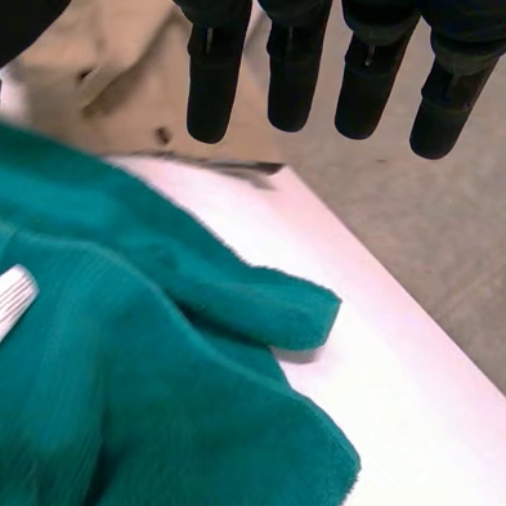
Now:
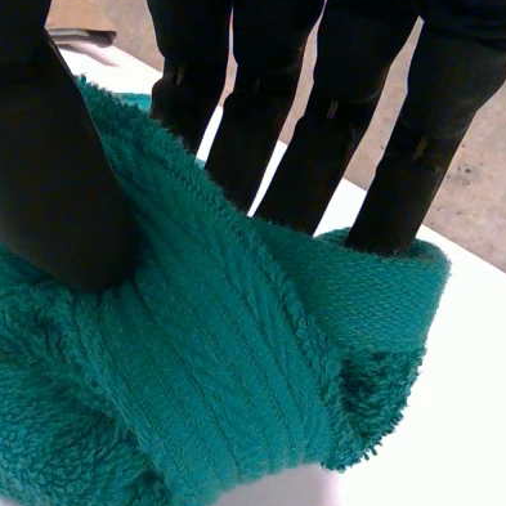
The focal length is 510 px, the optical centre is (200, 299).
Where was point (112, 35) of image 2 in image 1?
[279, 167]
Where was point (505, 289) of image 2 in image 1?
out of view
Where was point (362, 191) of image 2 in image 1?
[499, 396]
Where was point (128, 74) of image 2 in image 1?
[287, 200]
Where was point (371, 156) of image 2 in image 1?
out of view
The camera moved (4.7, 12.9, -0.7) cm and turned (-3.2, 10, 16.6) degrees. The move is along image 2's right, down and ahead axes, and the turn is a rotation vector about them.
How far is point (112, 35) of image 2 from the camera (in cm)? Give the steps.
In image 1: (279, 167)
Lens distortion: small
Corrected for the turn = (279, 167) rotated by (3.2, -10, -16.6) degrees = (146, 133)
Shift in y = 133 − 35 = 98 px
Pixels from centre = 133 − 299 = -166 px
Depth = (focal length × move down − pixels from centre × move ahead) / shift = (510 × 12.9 − (-166) × (-0.7)) / 98 = (6579 − 116.2) / 98 = 6462.8 / 98 = 65.9 cm
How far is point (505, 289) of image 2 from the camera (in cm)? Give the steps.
In image 1: out of view, so can't triangulate
Depth by eye ≈ 52.3 cm
